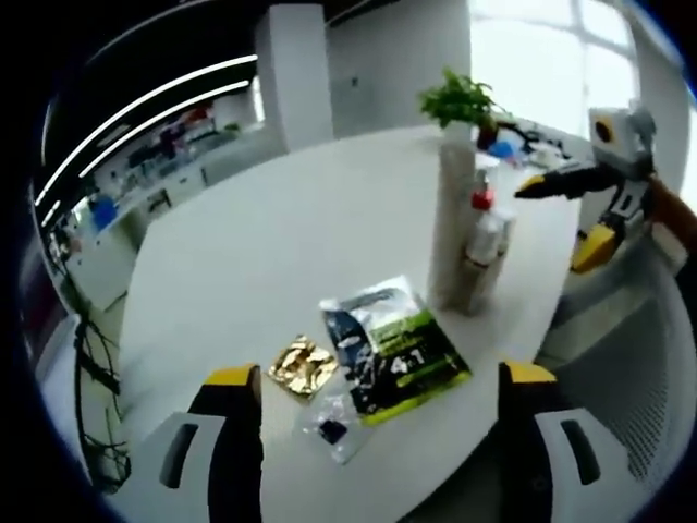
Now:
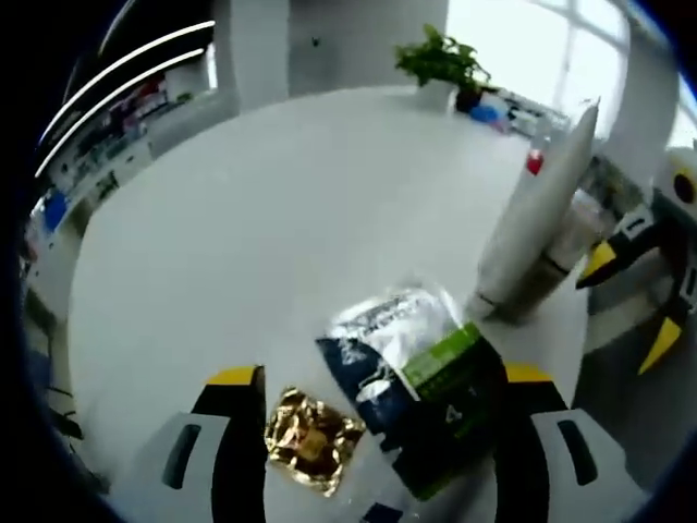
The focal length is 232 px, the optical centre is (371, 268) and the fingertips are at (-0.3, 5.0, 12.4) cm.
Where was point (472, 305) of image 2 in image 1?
[429, 298]
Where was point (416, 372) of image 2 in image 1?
[379, 335]
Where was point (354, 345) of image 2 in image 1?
[343, 315]
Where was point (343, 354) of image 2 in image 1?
[336, 320]
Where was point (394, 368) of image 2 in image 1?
[365, 331]
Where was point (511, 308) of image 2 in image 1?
[459, 301]
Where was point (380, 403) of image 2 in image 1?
[351, 350]
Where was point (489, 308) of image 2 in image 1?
[438, 298]
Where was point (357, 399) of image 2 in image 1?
[338, 345]
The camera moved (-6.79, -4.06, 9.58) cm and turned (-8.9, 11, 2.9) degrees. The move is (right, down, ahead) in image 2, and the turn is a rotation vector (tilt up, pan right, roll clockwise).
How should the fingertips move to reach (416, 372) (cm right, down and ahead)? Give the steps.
Match in image 1: (379, 335)
Lens distortion: small
Corrected for the turn = (379, 335) rotated by (8.9, -11, -2.9) degrees = (337, 298)
Shift in x = 337 - 416 = -79 px
Pixels from centre = 337 - 371 = -34 px
Depth = (focal length · move right - pixels from centre · move ahead) / shift = (232 · (-6.79) - (-34) · 9.58) / (-79) = (-1575.28 - (-325.72)) / (-79) = -1249.56 / (-79) = 15.8 cm
Right of the camera ≈ 3.4 cm
Down from the camera ≈ 7.7 cm
From the fingertips = (right, down, depth) - fingertips = (3.4, 7.7, 15.8) - (-0.3, 5.0, 12.4) = (3.7, 2.7, 3.4) cm
Would the fingertips close on that exact spot? no
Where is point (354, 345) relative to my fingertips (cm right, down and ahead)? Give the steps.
Match in image 1: (343, 315)
Lens distortion: small
Corrected for the turn = (343, 315) rotated by (8.9, -11, -2.9) degrees = (299, 282)
Shift in y = 282 - 345 = -63 px
Pixels from centre = 282 - 268 = 14 px
Depth = (focal length · move down - pixels from centre · move ahead) / shift = (232 · (-4.06) - 14 · 9.58) / (-63) = (-941.92 - 134.12) / (-63) = -1076.04 / (-63) = 17.1 cm
Right of the camera ≈ -1.3 cm
Down from the camera ≈ 6.0 cm
From the fingertips = (right, down, depth) - fingertips = (-1.3, 6.0, 17.1) - (-0.3, 5.0, 12.4) = (-1.0, 1.0, 4.7) cm
Would the fingertips close on that exact spot? no
